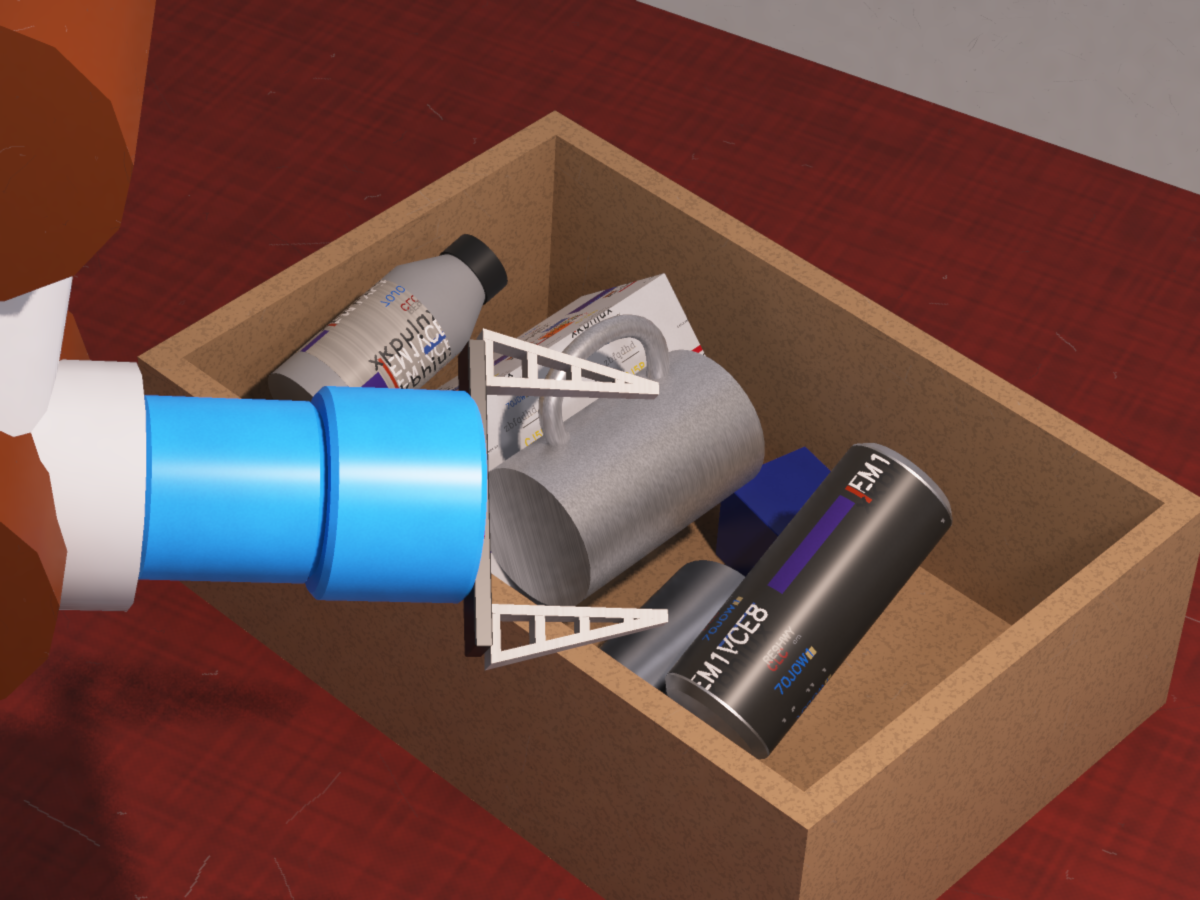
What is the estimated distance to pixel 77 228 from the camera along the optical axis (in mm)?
1004

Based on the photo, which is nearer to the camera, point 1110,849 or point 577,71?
point 1110,849

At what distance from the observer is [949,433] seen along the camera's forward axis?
1517 millimetres

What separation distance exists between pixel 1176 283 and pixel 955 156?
0.145 metres

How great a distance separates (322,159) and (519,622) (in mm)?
485

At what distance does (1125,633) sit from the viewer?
4.733 feet

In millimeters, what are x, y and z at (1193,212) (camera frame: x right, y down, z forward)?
(308, -123, 1789)

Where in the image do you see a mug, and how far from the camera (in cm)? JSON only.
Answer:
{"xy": [620, 469], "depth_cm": 143.3}

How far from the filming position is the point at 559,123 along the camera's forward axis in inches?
63.75

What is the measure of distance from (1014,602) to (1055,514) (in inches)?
2.50

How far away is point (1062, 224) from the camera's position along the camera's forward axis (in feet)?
5.826

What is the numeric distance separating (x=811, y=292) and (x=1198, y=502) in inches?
8.06

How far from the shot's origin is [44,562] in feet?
3.443

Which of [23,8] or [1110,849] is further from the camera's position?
[1110,849]

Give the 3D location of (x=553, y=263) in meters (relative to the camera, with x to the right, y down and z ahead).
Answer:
(-0.022, -0.090, 1.662)

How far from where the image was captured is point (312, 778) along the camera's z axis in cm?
146.4

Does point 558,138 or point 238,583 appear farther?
point 558,138

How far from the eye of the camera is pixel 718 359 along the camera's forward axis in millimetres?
1607
